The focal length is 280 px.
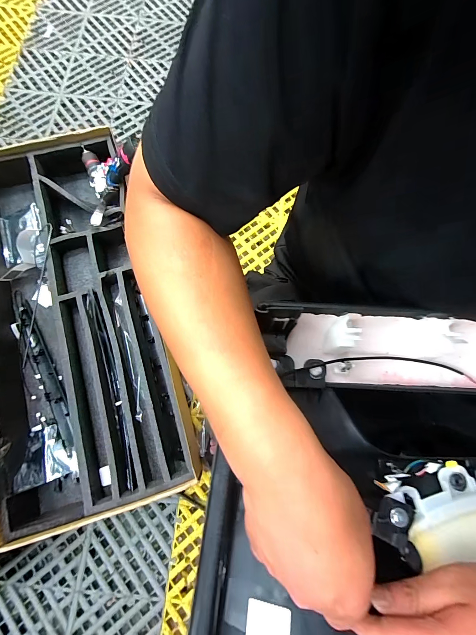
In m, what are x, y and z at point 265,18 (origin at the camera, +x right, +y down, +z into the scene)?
(0.011, -0.128, 0.119)

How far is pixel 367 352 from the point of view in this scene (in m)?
0.303

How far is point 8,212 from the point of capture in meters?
0.856

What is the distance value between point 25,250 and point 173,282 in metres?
0.819

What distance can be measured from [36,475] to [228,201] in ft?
2.613

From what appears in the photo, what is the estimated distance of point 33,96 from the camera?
982mm

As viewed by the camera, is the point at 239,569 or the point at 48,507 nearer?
the point at 239,569

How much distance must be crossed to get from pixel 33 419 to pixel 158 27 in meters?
1.441

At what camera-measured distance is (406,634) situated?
0.633 feet

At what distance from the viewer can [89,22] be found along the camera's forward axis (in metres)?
1.064

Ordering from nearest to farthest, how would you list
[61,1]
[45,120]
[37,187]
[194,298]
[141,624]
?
[194,298] → [141,624] → [37,187] → [45,120] → [61,1]

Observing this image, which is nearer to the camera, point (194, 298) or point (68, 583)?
point (194, 298)

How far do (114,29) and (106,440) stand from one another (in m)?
1.469

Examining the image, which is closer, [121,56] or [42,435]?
[42,435]

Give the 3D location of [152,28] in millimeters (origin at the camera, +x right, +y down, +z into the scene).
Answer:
(-333, -1117, 1072)

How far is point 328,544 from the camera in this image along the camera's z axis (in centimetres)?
16.8

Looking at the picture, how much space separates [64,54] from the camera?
1.038m

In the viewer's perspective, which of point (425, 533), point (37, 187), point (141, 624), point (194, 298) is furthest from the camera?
point (37, 187)

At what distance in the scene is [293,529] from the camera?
0.169 meters

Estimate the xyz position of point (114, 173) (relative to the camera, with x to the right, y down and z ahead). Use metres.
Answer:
(-0.337, -0.391, 0.756)

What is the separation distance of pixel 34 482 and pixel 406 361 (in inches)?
31.37

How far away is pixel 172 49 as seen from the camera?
1.044 m

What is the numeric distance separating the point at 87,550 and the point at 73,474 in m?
0.186
